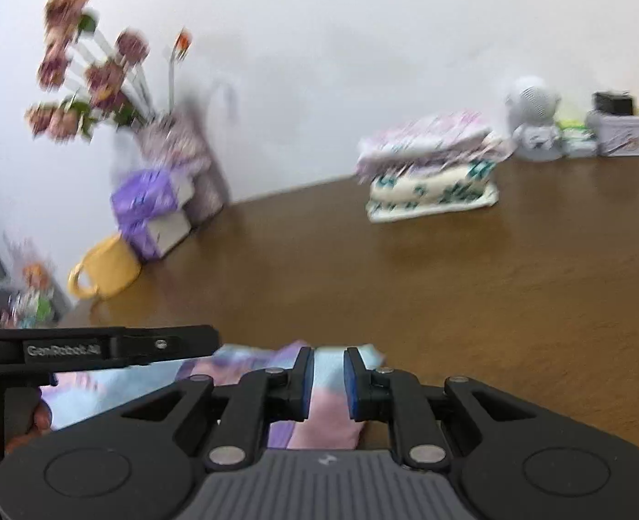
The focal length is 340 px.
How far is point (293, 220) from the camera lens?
51.7 cm

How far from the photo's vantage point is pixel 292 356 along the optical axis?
24.2 centimetres

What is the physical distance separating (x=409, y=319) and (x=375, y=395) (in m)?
0.17

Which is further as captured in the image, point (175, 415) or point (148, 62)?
point (148, 62)

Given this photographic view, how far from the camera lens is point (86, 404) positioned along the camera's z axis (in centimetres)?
27.2

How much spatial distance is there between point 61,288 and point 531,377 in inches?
78.29

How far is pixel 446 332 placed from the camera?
22.6 cm

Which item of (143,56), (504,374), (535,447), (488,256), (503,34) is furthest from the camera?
(143,56)

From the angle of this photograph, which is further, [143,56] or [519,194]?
[143,56]

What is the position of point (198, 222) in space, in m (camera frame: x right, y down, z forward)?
(-0.252, -0.079, 0.685)

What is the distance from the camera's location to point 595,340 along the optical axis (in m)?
0.16

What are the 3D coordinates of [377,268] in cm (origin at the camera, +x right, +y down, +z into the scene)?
(5.6, 0.8, 32.8)

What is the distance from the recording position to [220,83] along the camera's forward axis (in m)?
0.62

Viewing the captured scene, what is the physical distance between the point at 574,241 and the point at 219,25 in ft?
2.30

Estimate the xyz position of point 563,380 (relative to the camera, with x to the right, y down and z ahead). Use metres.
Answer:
(0.143, 0.069, 0.154)

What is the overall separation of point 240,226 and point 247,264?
6.59 inches

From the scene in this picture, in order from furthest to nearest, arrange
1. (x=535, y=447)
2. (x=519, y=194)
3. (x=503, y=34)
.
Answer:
(x=503, y=34)
(x=519, y=194)
(x=535, y=447)

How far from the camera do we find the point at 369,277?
1.048 feet

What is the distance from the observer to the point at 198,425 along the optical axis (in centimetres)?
7.3

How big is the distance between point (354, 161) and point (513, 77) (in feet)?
1.09

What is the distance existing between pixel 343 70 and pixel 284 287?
1.366ft

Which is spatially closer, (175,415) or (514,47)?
(175,415)

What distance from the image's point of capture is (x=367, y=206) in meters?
0.43
